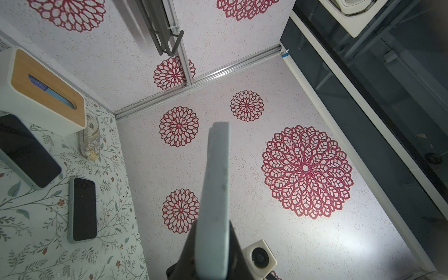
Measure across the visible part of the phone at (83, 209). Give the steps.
Actual span ≈ 7.2 cm
Endpoints: (68, 209), (96, 209)
Span in pixels = 96 - 68 = 28 px
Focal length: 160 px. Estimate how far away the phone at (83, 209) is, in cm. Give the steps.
Depth = focal length × actual span / span in pixels = 160 × 7.2 / 28 = 41.1 cm
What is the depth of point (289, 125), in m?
0.771
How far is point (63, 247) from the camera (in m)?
0.332
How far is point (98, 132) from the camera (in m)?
0.534
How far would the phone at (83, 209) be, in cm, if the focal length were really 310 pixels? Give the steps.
Depth = focal length × actual span / span in pixels = 310 × 7.2 / 28 = 79.7 cm
